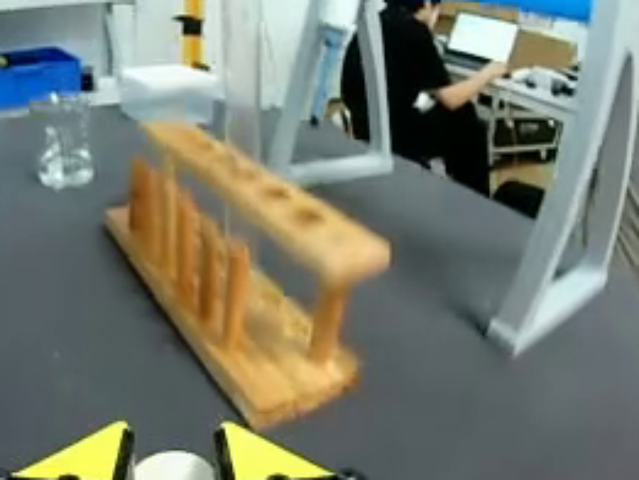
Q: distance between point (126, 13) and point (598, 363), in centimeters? 233.9 centimeters
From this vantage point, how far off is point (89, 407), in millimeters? 232 millimeters
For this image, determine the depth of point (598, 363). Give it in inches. 12.6 inches
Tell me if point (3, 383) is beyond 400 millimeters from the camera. no
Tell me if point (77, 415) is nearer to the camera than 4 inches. no
